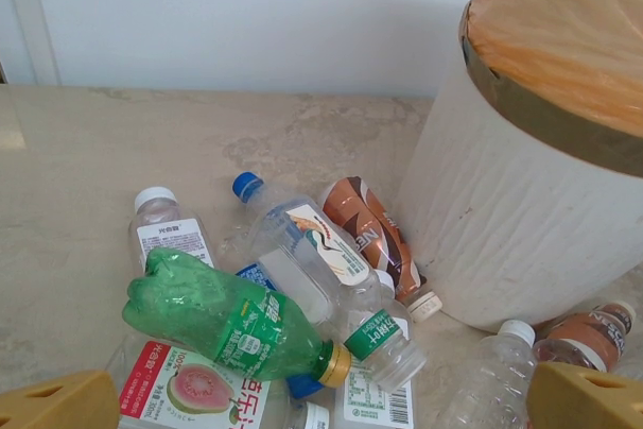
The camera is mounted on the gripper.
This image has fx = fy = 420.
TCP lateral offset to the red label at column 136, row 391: Left: 12 cm
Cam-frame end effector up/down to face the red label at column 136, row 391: Down
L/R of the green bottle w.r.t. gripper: Left
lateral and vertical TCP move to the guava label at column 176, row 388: Left: 9 cm and down: 14 cm
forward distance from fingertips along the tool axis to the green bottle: 14 cm
